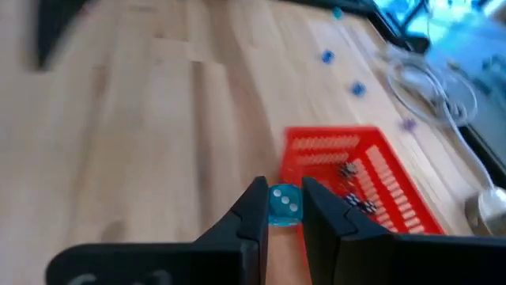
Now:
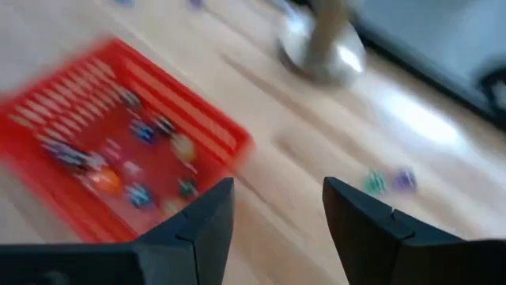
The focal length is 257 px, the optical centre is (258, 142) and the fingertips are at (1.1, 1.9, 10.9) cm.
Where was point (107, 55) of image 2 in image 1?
[365, 136]
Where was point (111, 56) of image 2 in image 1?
[367, 138]
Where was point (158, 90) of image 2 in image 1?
[381, 178]
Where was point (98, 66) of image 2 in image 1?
[352, 138]
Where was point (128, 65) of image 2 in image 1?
[371, 149]
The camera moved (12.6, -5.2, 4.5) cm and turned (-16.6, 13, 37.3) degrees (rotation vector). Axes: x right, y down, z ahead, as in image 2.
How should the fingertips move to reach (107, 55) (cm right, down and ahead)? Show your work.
Same point in image 1: (365, 136)
Lens distortion: small
Corrected for the turn = (365, 136) rotated by (16.6, -13, -37.3) degrees = (261, 18)
Parallax in x = 261 - 107 = 154 px
Pixels from centre = 261 - 258 = 3 px
Depth = (focal length · move right - pixels from centre · move ahead) / parallax = (257 · 12.6 - 3 · 4.5) / 154 = (3238.2 - 13.5) / 154 = 3224.7 / 154 = 20.9 cm
Right of the camera ≈ -12.4 cm
Down from the camera ≈ -7.1 cm
Offset = (right, down, depth) - fingertips = (-12.4, -7.1, 20.9) - (1.1, 1.9, 10.9) = (-13.5, -9.0, 10.0) cm
Between the fingers? no
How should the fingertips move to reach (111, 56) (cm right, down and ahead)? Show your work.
Same point in image 1: (367, 138)
Lens distortion: small
Corrected for the turn = (367, 138) rotated by (16.6, -13, -37.3) degrees = (264, 19)
Parallax in x = 264 - 111 = 153 px
Pixels from centre = 264 - 258 = 6 px
Depth = (focal length · move right - pixels from centre · move ahead) / parallax = (257 · 12.6 - 6 · 4.5) / 153 = (3238.2 - 27) / 153 = 3211.2 / 153 = 21.0 cm
Right of the camera = (x - centre x) · depth / focal length = (111 - 258) · 21.0 / 257 = -12.0 cm
Down from the camera = (y - centre y) · depth / focal length = (56 - 142) · 21.0 / 257 = -7.0 cm
Offset = (right, down, depth) - fingertips = (-12.0, -7.0, 21.0) - (1.1, 1.9, 10.9) = (-13.1, -8.9, 10.1) cm
Between the fingers? no
